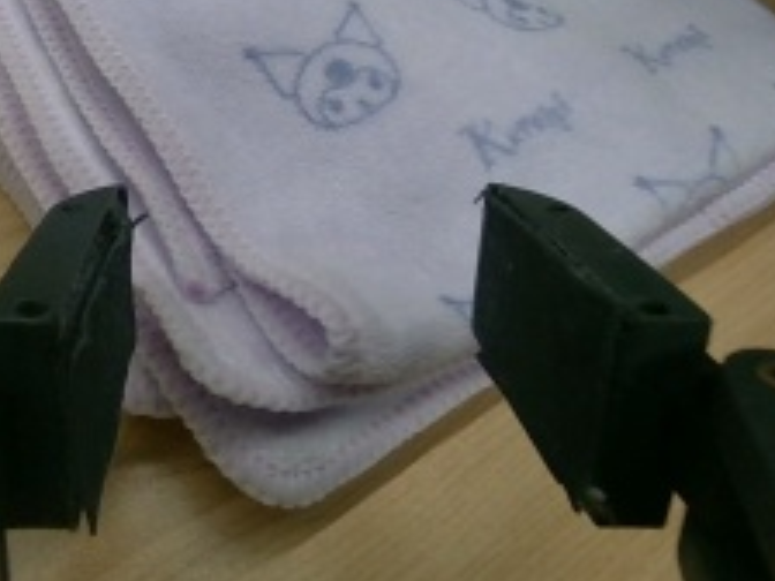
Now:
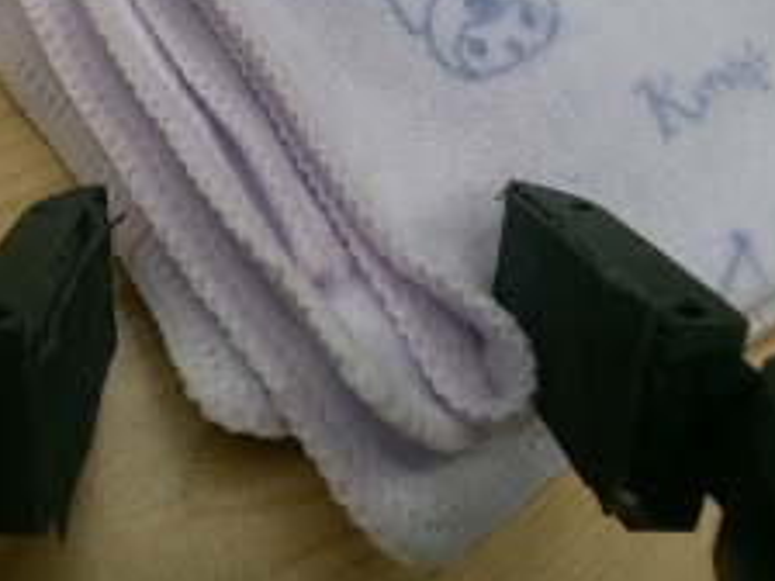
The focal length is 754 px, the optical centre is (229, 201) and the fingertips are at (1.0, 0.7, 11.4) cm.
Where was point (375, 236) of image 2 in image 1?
[243, 253]
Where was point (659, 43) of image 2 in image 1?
[482, 96]
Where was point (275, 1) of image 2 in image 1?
[175, 77]
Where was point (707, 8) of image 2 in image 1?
[524, 68]
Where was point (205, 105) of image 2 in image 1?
[115, 163]
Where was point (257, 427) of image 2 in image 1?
[154, 410]
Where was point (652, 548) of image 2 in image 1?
[496, 495]
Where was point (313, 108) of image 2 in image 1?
[203, 157]
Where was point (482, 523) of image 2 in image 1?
[340, 471]
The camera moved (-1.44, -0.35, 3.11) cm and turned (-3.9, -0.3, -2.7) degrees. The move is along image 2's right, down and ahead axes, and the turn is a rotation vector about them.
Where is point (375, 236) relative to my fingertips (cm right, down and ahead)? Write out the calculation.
In image 1: (243, 253)
Lens distortion: small
Without the rotation = (243, 253) rotated by (3.9, 0.3, 2.7) degrees = (246, 202)
Parallax in x = 246 - 375 = -129 px
Pixels from centre = 246 - 229 = 17 px
Depth = (focal length * move right - pixels from centre * move ahead) / parallax = (754 * (-1.44) - 17 * 3.11) / (-129) = (-1085.76 - 52.87) / (-129) = -1138.63 / (-129) = 8.8 cm
Right of the camera = (x - centre x) * depth / focal length = (375 - 229) * 8.8 / 754 = 1.7 cm
Down from the camera = (y - centre y) * depth / focal length = (236 - 201) * 8.8 / 754 = 0.4 cm
Offset = (right, down, depth) - fingertips = (1.7, 0.4, 8.8) - (1.0, 0.7, 11.4) = (0.7, -0.3, -2.6) cm
Between the fingers? maybe
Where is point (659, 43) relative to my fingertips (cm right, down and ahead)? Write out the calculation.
In image 1: (482, 96)
Lens distortion: small
Without the rotation = (482, 96) rotated by (3.9, 0.3, 2.7) degrees = (495, 55)
Parallax in x = 495 - 659 = -164 px
Pixels from centre = 495 - 229 = 266 px
Depth = (focal length * move right - pixels from centre * move ahead) / parallax = (754 * (-1.44) - 266 * 3.11) / (-164) = (-1085.76 - 827.26) / (-164) = -1913.02 / (-164) = 11.7 cm
Right of the camera = (x - centre x) * depth / focal length = (659 - 229) * 11.7 / 754 = 6.7 cm
Down from the camera = (y - centre y) * depth / focal length = (43 - 201) * 11.7 / 754 = -2.5 cm
Offset = (right, down, depth) - fingertips = (6.7, -2.5, 11.7) - (1.0, 0.7, 11.4) = (5.7, -3.2, 0.3) cm
Between the fingers? no
